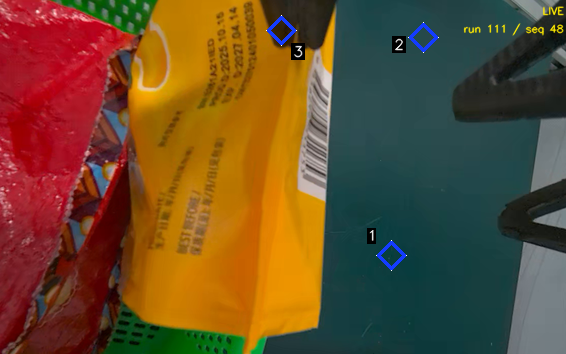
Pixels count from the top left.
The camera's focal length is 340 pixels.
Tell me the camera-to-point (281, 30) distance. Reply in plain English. It's 3 inches away.
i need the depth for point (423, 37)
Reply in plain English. 16 inches.
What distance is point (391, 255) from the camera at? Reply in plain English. Depth: 14 inches.
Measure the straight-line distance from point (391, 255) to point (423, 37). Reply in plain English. I'd say 9 inches.
